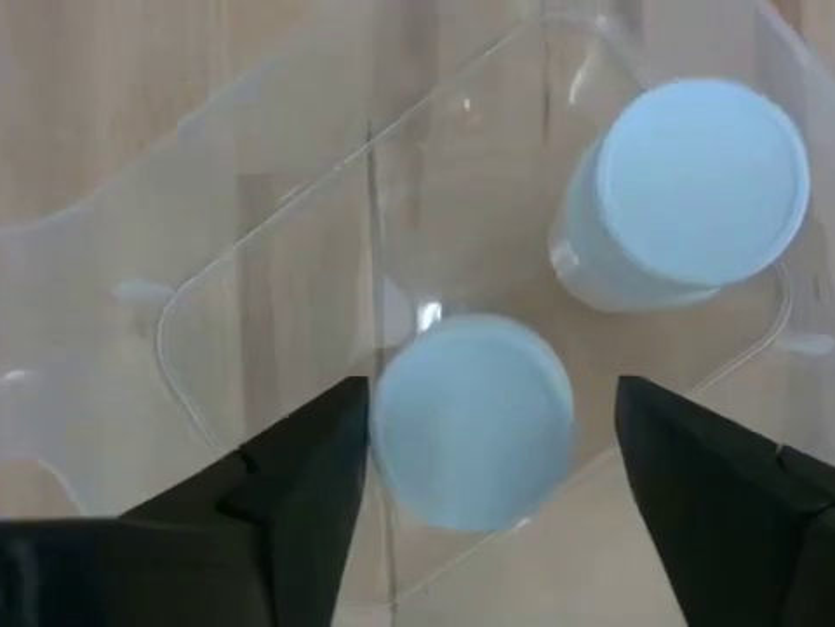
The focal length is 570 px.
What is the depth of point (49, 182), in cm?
19.2
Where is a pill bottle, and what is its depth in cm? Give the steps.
Pixel: (472, 422)
Opposite edges: (471, 314), (471, 530)
Apparent size = 530 - 314 = 216 px
True size ≈ 4.5 cm
Depth = focal length * true size / apparent size = 570 * 4.5 / 216 = 11.9 cm
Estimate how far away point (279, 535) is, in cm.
6.2
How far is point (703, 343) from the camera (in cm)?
16.8
